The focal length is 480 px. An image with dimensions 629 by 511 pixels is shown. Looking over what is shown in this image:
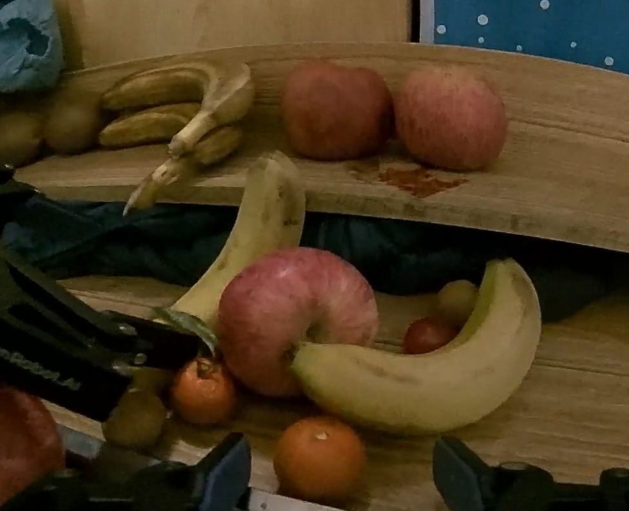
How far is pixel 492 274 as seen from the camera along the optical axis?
0.715ft

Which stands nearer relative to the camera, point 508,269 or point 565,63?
point 508,269

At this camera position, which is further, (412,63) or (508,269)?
(412,63)

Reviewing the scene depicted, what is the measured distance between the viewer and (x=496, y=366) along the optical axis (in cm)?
18.2

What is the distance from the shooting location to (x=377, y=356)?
0.552 ft

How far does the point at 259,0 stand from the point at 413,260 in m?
0.229

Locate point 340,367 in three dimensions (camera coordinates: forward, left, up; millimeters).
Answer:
(162, -9, -39)

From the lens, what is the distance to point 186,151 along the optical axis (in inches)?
10.21

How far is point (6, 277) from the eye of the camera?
127 millimetres

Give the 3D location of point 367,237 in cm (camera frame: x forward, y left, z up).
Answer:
(25.2, -2.8, 1.0)

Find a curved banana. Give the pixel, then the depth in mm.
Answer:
[427,372], 170 mm

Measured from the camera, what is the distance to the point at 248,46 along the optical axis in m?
0.322

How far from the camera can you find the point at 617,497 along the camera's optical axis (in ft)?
0.224

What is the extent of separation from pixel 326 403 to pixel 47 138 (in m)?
0.337

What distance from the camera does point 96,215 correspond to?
0.956 feet

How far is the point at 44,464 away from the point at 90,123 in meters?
0.288

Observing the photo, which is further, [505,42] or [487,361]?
[505,42]

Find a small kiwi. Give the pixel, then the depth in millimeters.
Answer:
[136, 418], 175 millimeters

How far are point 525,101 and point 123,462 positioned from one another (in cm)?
30.5
